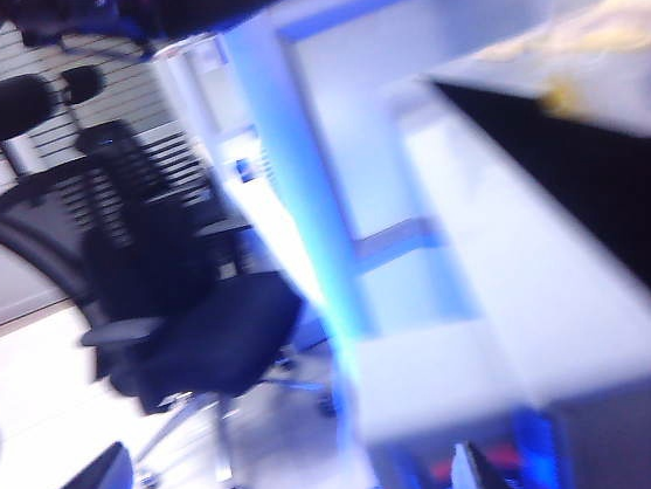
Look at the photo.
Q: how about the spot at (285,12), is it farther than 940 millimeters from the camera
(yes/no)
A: No.
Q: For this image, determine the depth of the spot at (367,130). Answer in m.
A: It's about 0.58 meters away.
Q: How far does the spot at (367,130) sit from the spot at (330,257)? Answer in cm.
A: Roughly 15 centimeters in a straight line.
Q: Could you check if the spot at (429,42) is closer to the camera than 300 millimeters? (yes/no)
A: No.
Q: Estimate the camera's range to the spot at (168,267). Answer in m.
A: It's 1.52 meters away.
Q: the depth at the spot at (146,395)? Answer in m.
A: That's 1.35 meters.
